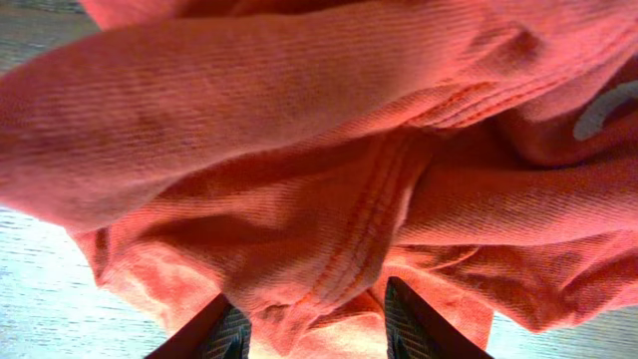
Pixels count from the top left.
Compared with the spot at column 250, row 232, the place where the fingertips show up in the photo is lower.
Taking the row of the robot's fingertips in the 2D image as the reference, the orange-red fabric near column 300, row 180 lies above it.
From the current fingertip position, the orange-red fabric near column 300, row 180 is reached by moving 0 cm to the left, 4 cm up and 0 cm forward.
